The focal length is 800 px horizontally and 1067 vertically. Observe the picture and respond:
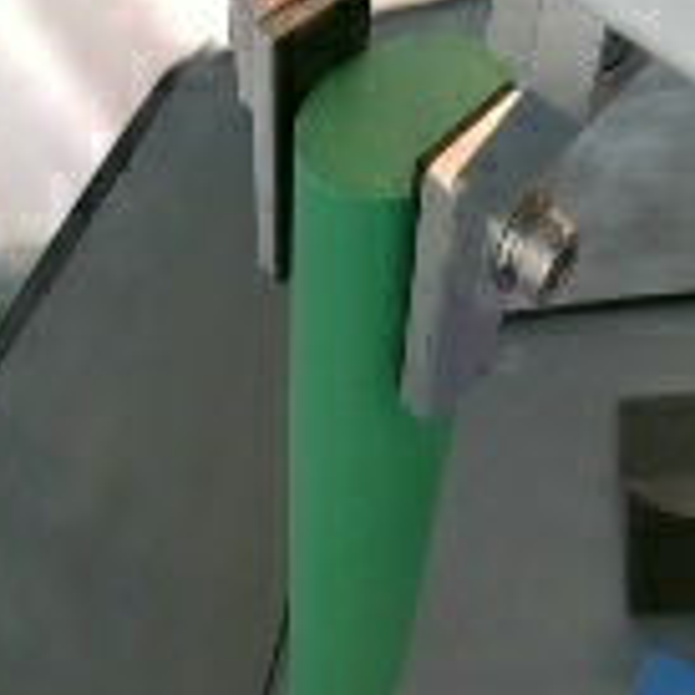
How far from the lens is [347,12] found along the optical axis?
0.454 ft

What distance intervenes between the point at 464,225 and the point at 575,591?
0.397m

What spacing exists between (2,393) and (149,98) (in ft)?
0.990

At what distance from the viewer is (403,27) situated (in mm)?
700

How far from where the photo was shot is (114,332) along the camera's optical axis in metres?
0.521

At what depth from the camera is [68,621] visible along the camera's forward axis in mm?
411

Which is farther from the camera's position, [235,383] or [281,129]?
[235,383]

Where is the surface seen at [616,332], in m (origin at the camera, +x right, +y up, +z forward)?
(0.204, 0.008, 0.615)

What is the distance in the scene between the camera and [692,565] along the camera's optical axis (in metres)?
0.426

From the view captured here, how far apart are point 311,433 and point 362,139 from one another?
47mm

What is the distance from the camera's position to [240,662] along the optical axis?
46.6cm

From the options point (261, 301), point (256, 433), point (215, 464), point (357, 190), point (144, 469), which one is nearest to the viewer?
point (357, 190)

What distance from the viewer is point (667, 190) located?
0.622 metres

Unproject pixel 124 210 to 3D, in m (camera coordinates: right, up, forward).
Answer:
(-0.161, 0.073, 0.578)

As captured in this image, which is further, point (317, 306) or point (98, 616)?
point (98, 616)

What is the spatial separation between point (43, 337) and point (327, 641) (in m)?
0.351

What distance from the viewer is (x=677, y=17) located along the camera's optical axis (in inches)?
2.91

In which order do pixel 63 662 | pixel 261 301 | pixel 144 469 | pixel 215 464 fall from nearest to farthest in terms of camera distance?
pixel 63 662, pixel 144 469, pixel 215 464, pixel 261 301

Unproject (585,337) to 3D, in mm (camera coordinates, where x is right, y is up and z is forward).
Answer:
(182, 5, 619)

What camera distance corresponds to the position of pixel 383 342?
136mm

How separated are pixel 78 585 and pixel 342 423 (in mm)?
324

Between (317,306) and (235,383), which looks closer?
(317,306)

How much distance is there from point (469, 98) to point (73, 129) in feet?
2.750
